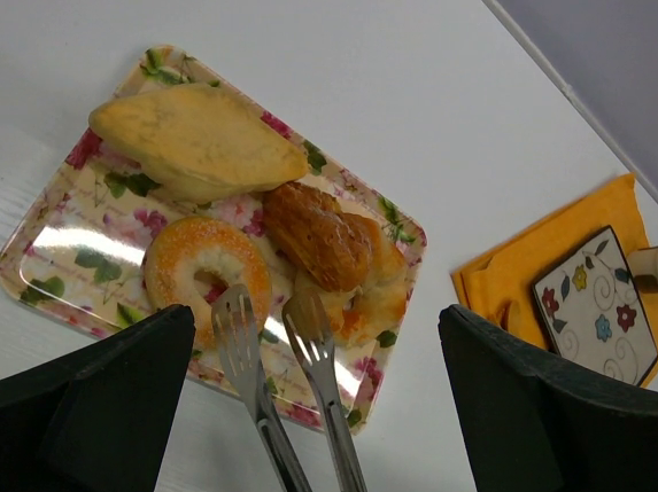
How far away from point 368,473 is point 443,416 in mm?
99

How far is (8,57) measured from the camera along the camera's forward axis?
0.972 feet

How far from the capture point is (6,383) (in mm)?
81

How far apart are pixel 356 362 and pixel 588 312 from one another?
0.352 meters

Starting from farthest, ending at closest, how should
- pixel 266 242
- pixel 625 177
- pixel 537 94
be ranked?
pixel 625 177 → pixel 537 94 → pixel 266 242

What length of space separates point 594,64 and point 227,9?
499 mm

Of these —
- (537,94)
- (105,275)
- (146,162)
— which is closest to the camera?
(146,162)

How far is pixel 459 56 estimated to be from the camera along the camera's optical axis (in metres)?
0.521

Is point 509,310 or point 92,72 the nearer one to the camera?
point 92,72

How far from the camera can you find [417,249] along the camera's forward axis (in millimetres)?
439

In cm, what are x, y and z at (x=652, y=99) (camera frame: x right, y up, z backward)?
(44.6, 20.2, -61.3)

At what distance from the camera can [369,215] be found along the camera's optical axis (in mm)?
422

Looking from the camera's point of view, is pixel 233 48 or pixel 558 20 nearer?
pixel 233 48

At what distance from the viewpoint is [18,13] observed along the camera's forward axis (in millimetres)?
303

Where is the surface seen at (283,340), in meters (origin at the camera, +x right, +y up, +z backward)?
(-0.037, -0.076, -0.361)

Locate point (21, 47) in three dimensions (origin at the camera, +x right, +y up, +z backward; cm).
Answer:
(-20.4, 13.2, -30.1)

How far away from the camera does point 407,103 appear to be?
0.469 m

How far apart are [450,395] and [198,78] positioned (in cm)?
37.1

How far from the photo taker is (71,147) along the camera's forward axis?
1.008ft

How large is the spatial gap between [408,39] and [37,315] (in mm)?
428

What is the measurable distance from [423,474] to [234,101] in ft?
1.210

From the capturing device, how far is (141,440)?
10.8 cm
